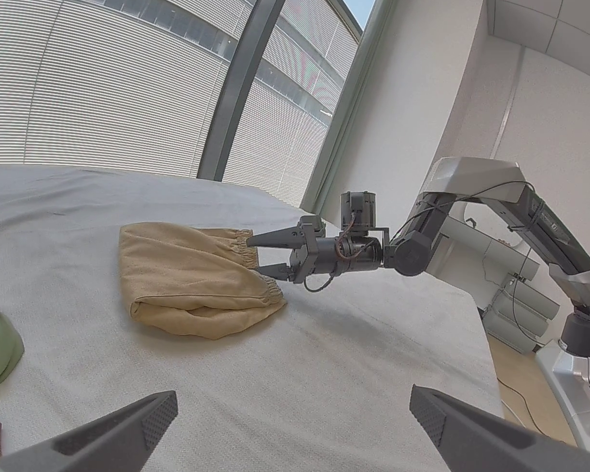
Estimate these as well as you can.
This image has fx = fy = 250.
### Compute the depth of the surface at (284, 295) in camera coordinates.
It's about 42.2cm away.

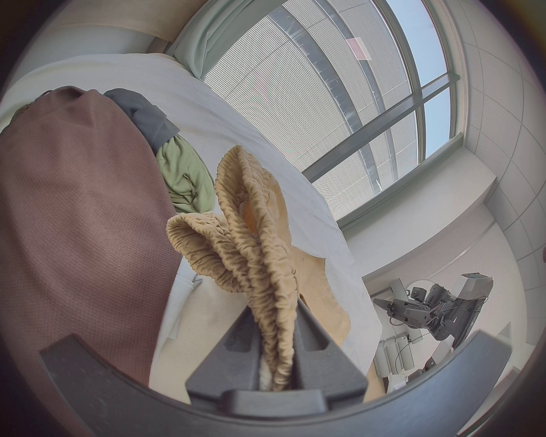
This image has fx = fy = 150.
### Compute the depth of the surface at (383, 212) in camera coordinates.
It's about 180.9cm away.

